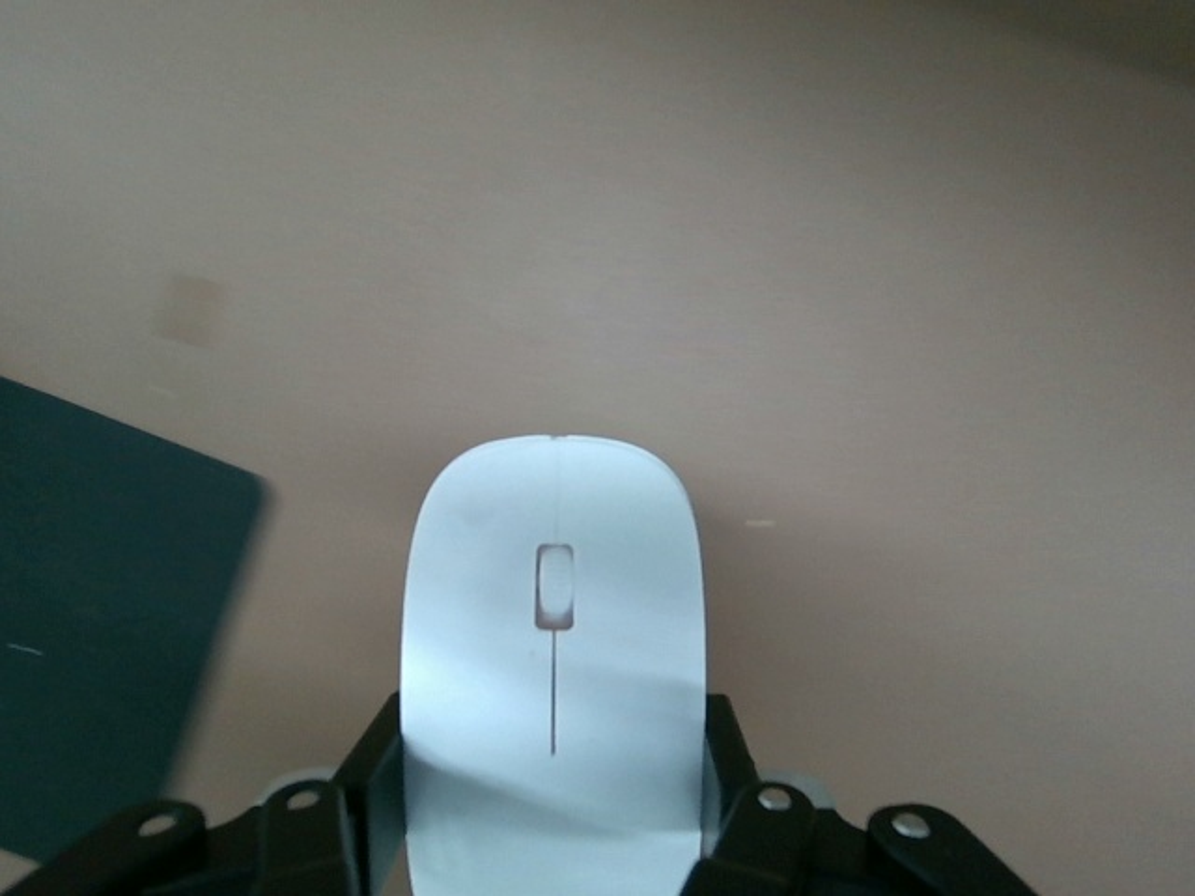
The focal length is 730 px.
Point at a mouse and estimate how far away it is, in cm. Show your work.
Position in the image: (553, 667)
Endpoints: (400, 665), (704, 665)
Size in pixels = 704 - 400 = 304 px
Actual size: about 5.6 cm
Depth = focal length * actual size / size in pixels = 730 * 5.6 / 304 = 13.4 cm
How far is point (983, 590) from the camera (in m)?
0.306
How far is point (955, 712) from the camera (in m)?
0.311
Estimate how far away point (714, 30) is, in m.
0.294
